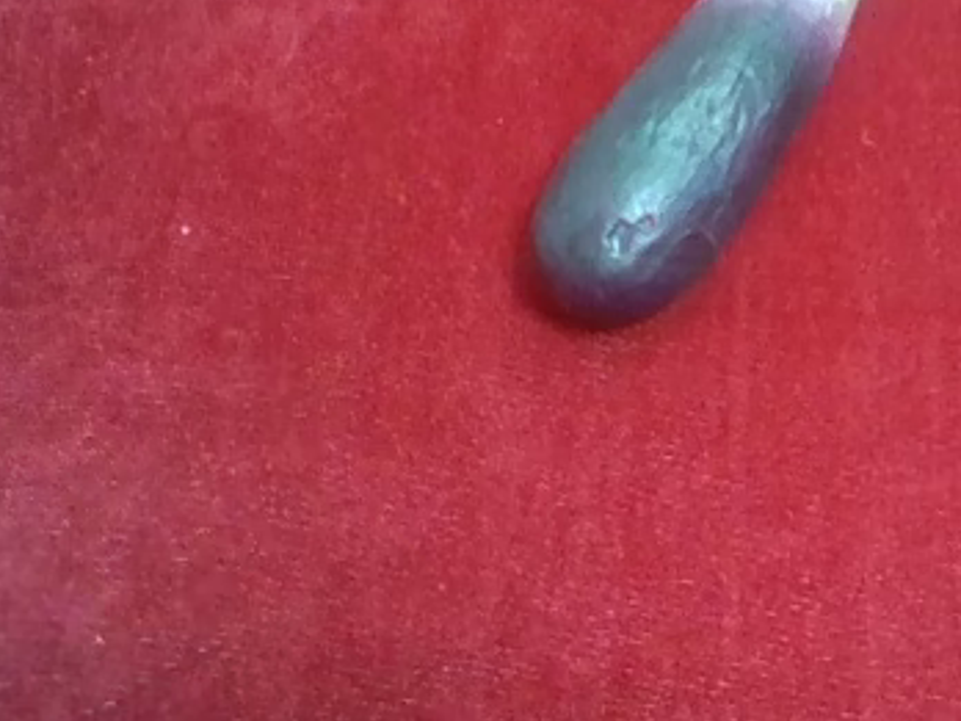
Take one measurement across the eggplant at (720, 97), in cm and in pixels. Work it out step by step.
True size ~ 4.0 cm
Opposite edges: (656, 51), (786, 144)
Apparent size = sqrt((786 - 656)**2 + (144 - 51)**2) = 160 px
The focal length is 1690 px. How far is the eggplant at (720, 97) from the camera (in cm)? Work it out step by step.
Distance from the camera = focal length * true size / apparent size = 1690 * 4.0 / 160 = 42.2 cm
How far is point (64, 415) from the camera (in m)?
0.420
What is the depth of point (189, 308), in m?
0.433
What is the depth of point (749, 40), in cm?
41.2
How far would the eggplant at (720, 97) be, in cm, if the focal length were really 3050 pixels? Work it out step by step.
Distance from the camera = focal length * true size / apparent size = 3050 * 4.0 / 160 = 76.2 cm
